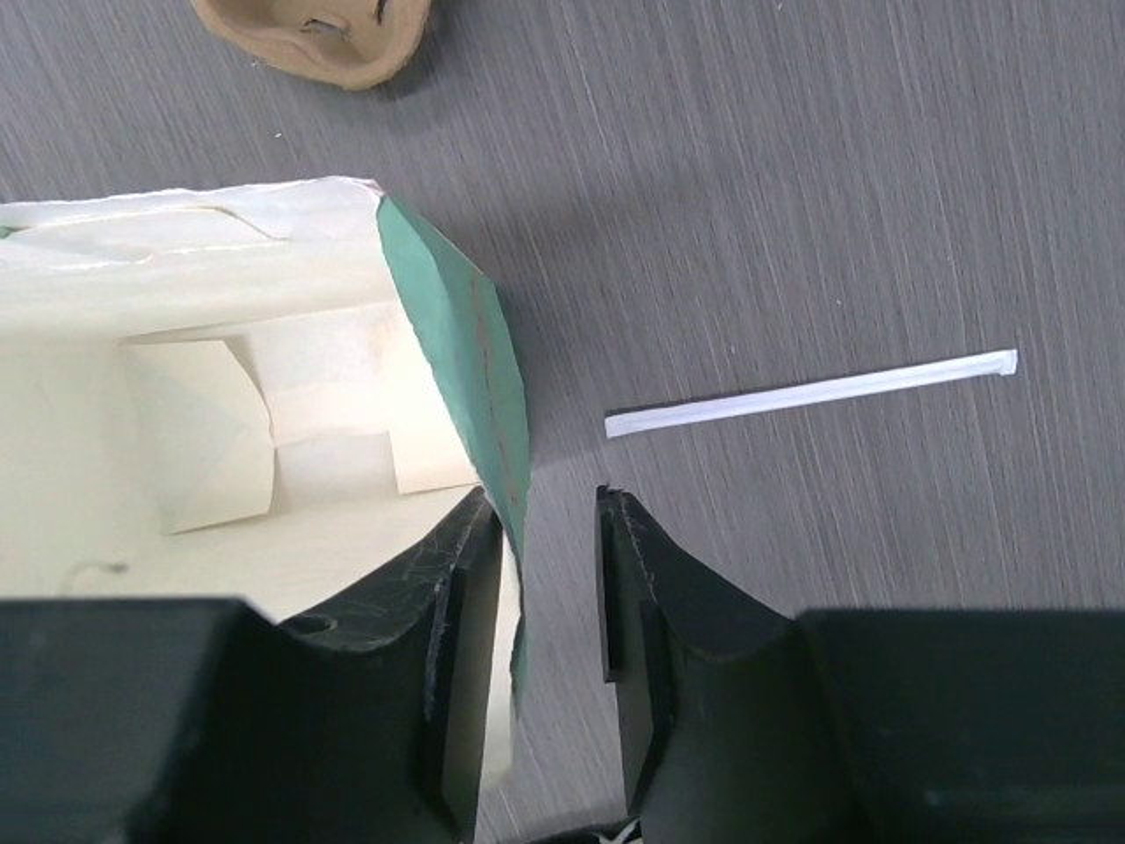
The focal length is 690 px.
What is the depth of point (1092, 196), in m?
0.373
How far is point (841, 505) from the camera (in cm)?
41.3
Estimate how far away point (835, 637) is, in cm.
3.4
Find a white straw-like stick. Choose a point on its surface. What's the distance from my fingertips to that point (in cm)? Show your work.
Where the fingertips would meet: at (552, 504), depth: about 14.9 cm
White straw-like stick: at (997, 361), depth: about 39.5 cm
Forward = object depth - fingertip depth = 39.5 - 14.9 = 24.6 cm
Right of the fingertips: about 25.3 cm
Down from the fingertips: about -5.3 cm
Total distance = sqrt(forward^2 + right^2 + down^2) = sqrt(24.6^2 + 25.3^2 + (-5.3)^2) = 35.7 cm
